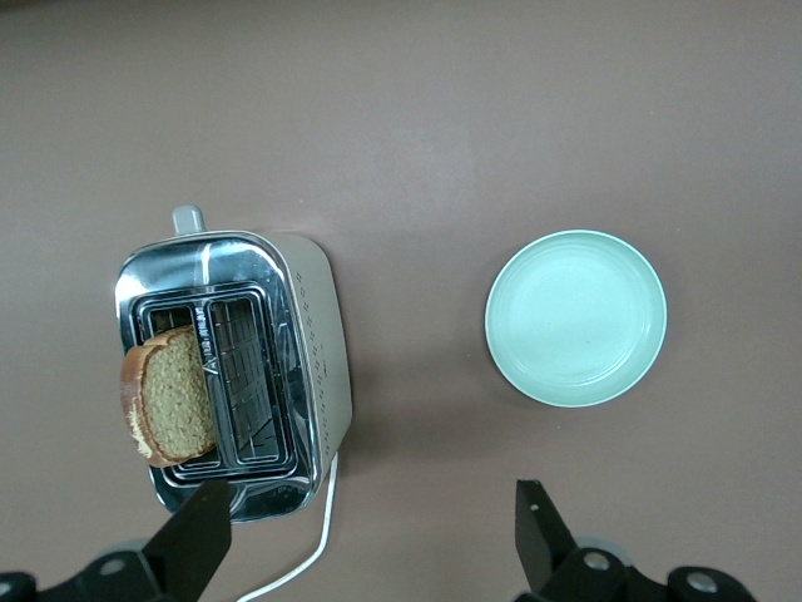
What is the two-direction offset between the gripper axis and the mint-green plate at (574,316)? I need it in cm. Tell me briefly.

Go 20.3cm to the right and 1.6cm up.

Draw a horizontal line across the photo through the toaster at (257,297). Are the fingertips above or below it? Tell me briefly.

In the photo, the fingertips are below the toaster at (257,297).

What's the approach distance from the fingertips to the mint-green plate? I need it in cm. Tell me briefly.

Still 39.3cm.

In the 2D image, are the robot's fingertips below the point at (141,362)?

Yes.

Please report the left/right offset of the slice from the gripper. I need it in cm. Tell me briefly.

18.0cm to the left.

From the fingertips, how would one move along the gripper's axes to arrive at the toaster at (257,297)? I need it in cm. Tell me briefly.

Move 10.9cm to the left, 4.9cm up and 23.1cm forward.

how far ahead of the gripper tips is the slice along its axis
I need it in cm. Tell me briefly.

21.4cm along the approach axis.

